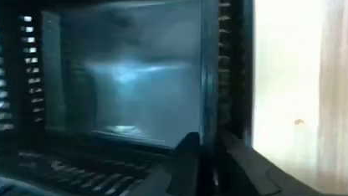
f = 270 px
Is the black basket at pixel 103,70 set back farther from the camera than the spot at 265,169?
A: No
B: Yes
B
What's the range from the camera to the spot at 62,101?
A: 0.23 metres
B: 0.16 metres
A
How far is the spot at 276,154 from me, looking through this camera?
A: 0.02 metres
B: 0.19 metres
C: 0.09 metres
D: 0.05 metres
B
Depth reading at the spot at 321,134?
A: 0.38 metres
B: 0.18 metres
B
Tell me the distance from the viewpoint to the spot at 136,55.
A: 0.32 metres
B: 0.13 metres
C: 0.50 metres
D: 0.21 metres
D
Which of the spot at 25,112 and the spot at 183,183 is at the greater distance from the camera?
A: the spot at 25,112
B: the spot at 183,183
A
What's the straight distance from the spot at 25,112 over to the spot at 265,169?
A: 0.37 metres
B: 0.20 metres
B
